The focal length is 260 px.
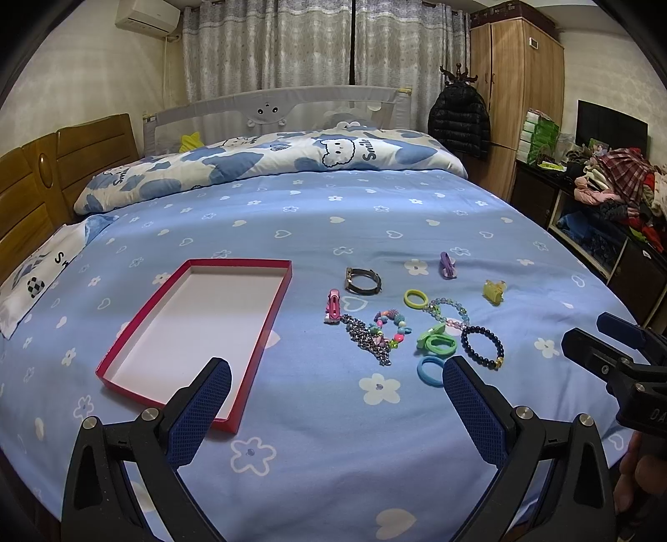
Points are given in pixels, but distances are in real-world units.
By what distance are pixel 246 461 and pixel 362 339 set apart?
0.193 meters

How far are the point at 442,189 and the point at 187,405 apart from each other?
3.231 feet

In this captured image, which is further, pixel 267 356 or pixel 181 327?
pixel 181 327

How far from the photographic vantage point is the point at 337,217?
62.5 cm

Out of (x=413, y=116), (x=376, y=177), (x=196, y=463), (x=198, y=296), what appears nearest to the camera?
(x=196, y=463)

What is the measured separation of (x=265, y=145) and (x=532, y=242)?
3.767ft

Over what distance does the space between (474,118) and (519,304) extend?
2.069 m

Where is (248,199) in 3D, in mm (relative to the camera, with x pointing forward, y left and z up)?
(764, 286, 277)

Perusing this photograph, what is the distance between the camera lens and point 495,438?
5.9 centimetres

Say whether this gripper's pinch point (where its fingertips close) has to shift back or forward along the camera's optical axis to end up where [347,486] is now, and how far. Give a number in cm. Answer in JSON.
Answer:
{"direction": "forward", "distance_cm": 3.1}

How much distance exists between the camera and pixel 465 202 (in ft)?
2.452

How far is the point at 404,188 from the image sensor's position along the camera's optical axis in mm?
858

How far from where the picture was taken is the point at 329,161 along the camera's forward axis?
40.46 inches

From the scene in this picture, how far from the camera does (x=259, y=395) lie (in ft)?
0.796

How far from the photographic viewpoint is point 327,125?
4.839 ft

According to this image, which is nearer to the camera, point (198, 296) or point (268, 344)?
point (268, 344)

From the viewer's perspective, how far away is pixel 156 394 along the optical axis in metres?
0.225

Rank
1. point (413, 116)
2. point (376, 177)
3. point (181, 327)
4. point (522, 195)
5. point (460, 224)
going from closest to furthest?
point (181, 327) → point (460, 224) → point (376, 177) → point (522, 195) → point (413, 116)

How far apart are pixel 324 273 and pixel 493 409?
37.9 centimetres

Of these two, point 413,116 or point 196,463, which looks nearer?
point 196,463

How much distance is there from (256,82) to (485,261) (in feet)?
7.685

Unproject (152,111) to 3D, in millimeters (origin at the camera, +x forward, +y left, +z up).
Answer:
(1389, 1595, 1501)

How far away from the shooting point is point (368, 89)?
130.3cm

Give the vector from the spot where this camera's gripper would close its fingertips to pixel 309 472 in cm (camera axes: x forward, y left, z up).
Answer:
(4.3, 2.3, -12.2)

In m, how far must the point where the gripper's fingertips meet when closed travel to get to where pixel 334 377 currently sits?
0.147

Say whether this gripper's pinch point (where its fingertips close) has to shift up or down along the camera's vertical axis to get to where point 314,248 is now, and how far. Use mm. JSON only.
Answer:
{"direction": "up", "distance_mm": 106}

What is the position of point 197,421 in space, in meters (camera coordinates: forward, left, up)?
(0.072, 0.050, -0.048)
